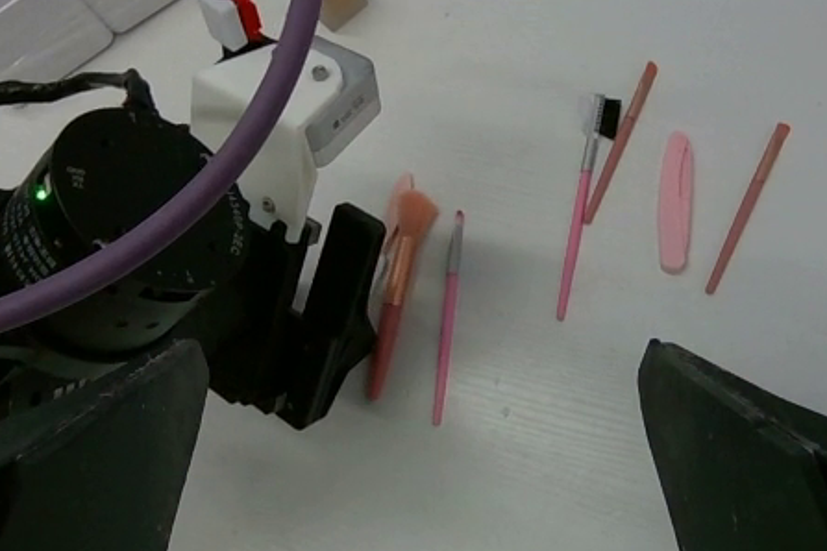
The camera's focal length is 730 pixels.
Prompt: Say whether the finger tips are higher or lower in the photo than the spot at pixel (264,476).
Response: higher

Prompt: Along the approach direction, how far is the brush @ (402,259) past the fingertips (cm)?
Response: 17.9 centimetres

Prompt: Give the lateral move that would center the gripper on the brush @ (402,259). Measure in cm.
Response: left: 1.0 centimetres

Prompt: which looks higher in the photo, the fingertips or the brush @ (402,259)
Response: the brush @ (402,259)

